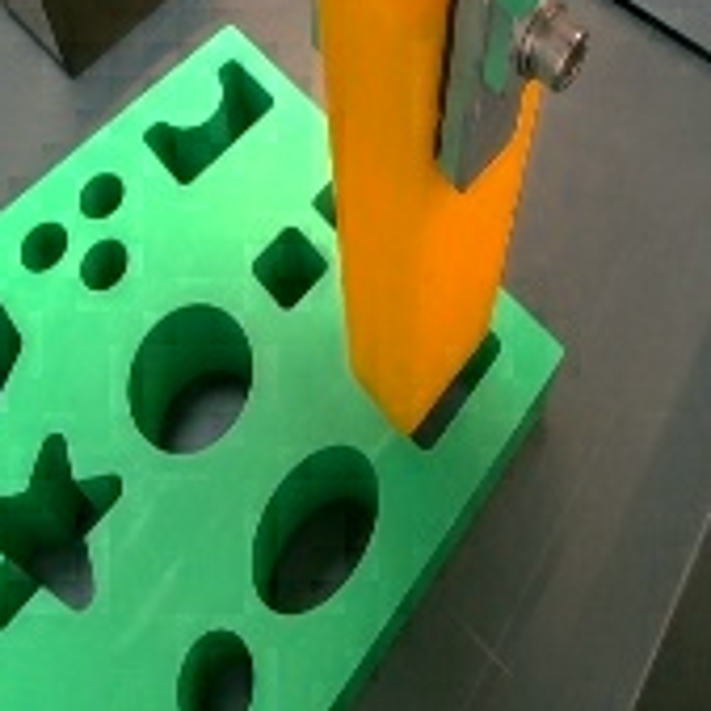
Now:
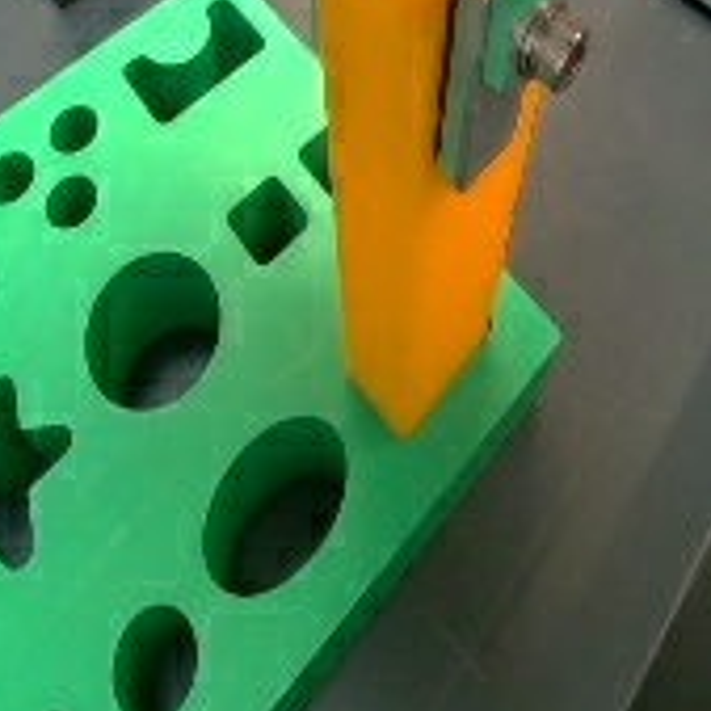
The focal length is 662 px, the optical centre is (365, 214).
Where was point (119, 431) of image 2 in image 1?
[166, 475]
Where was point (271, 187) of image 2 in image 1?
[290, 235]
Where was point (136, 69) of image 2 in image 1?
[156, 134]
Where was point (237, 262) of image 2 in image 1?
[263, 309]
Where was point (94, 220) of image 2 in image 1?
[126, 281]
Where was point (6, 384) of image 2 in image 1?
[56, 440]
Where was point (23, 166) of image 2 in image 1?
[56, 234]
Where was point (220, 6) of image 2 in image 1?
[230, 69]
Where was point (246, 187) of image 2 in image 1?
[266, 237]
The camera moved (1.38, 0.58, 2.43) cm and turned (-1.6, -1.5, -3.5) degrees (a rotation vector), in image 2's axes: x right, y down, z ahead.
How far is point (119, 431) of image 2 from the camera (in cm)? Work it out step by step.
Same point in image 1: (166, 475)
Lens distortion: small, but non-square pixels can throw off triangulation
Estimated depth ~ 23.9 cm
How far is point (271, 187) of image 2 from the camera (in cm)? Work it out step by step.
Same point in image 1: (290, 235)
Lens distortion: small
Without the rotation = (290, 235) rotated by (1.6, 1.5, 3.5) degrees = (307, 212)
Disparity in x = 307 - 271 = 36 px
Pixels from centre = 307 - 365 = -58 px
Depth = (focal length * move right - pixels from centre * move ahead) / disparity = (662 * 1.38 - (-58) * 2.43) / 36 = (913.56 - (-140.94)) / 36 = 1054.5 / 36 = 29.3 cm
